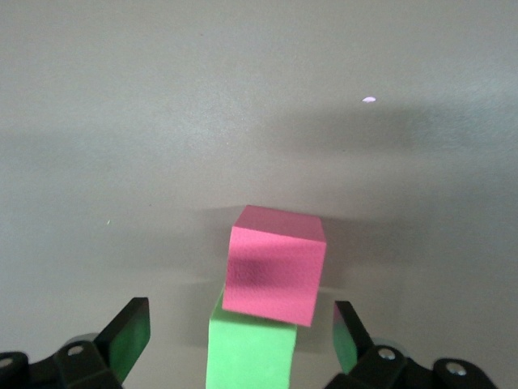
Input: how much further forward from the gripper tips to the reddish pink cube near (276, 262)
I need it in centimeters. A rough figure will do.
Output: 4 centimeters
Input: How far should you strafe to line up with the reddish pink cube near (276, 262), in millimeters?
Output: right by 20 millimeters
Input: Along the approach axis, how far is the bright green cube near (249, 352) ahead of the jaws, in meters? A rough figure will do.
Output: 0.05 meters
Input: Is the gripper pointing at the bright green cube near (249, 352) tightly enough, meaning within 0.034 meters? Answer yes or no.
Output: no
